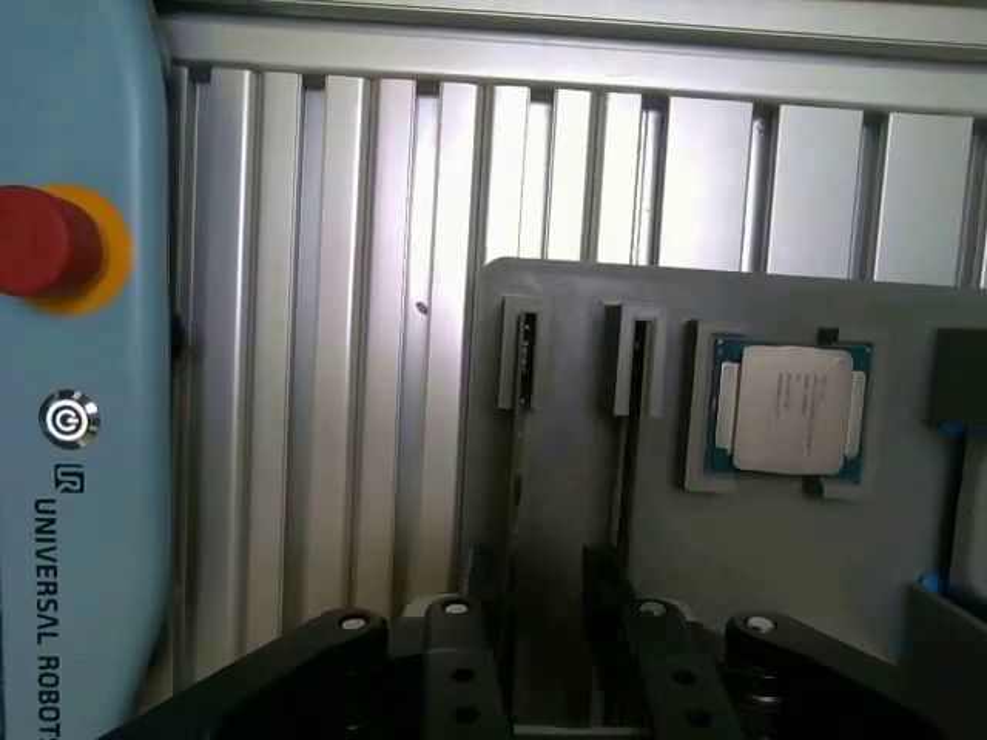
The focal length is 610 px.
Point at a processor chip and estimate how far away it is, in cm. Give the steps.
Position in the image: (787, 404)
Endpoints: (786, 473), (798, 345)
Span in the image = sqrt((798 - 786)^2 + (473 - 345)^2) = 129 px
Real span: about 4.2 cm
Depth = focal length * real span / span in the image = 610 * 4.2 / 129 = 19.9 cm
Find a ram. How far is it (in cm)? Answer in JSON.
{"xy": [625, 464], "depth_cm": 20.2}
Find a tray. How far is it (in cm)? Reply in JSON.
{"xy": [586, 301], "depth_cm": 21.0}
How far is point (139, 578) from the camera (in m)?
0.183
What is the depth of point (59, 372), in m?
0.176
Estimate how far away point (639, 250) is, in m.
0.218
